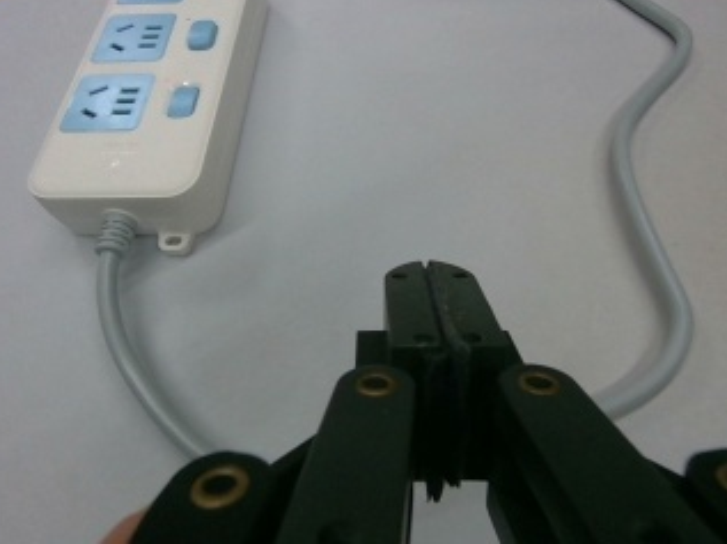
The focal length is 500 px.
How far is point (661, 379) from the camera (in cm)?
17.4
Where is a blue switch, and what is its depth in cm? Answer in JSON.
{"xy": [200, 40], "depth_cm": 22.7}
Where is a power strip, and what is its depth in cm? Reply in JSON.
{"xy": [136, 154], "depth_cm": 19.8}
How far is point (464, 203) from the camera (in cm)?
21.7
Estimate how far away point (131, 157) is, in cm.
19.8
